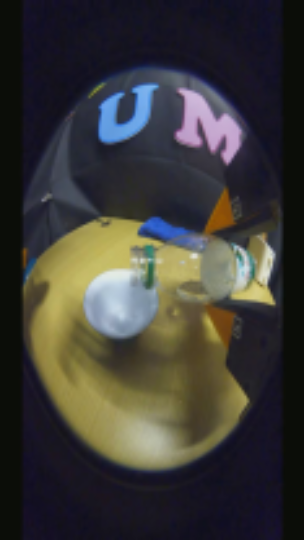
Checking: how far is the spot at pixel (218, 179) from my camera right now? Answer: Approximately 39.6 centimetres.
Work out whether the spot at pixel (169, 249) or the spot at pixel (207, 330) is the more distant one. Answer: The spot at pixel (207, 330).
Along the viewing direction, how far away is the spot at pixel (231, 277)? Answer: Roughly 10.2 centimetres from the viewpoint.
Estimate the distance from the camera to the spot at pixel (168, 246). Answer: It's roughly 10.4 centimetres from the lens.
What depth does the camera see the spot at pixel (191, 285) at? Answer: It's roughly 10.0 centimetres from the lens.
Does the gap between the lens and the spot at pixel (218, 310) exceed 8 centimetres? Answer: Yes.
